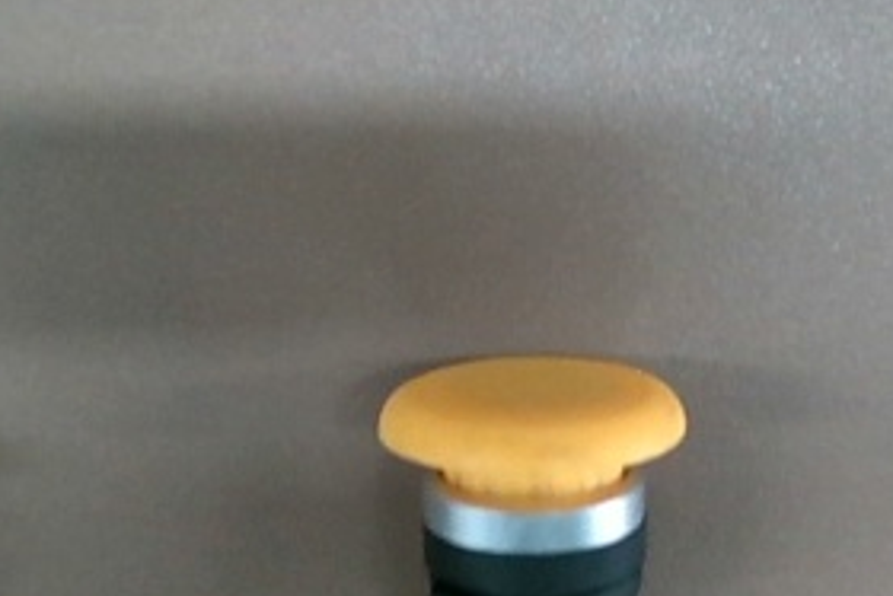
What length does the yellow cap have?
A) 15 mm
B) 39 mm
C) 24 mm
B
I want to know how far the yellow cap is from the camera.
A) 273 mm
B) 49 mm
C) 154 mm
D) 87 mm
C
